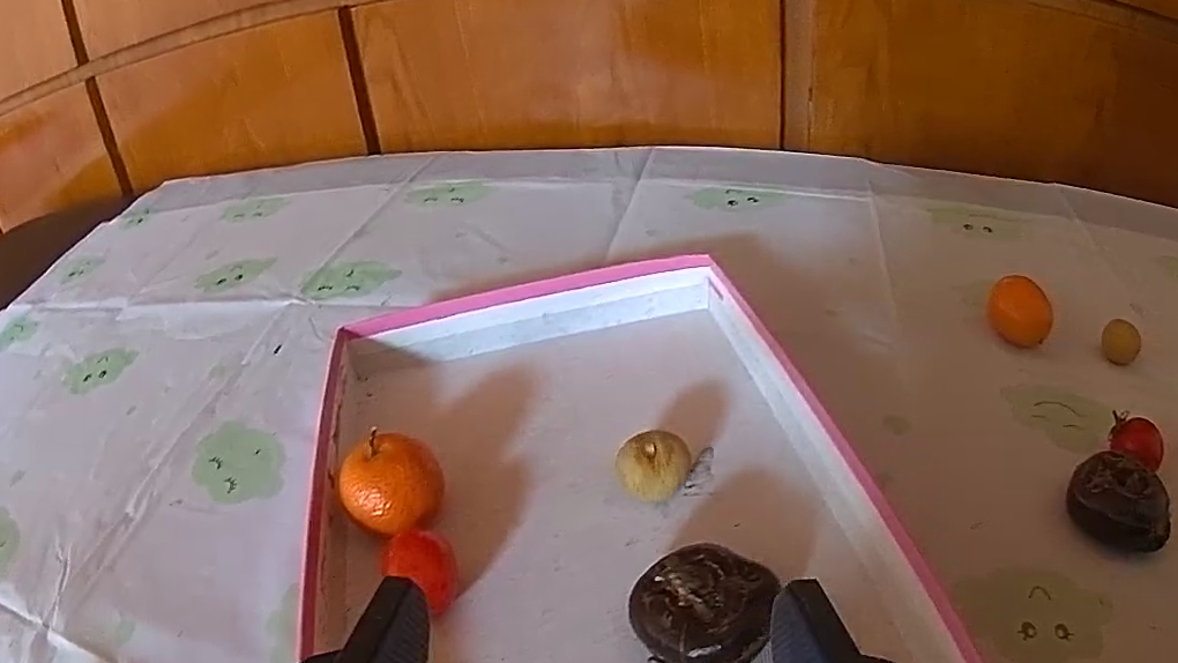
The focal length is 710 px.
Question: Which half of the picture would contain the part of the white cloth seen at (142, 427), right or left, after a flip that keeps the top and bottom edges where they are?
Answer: right

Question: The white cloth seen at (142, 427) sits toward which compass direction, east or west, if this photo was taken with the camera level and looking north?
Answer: west

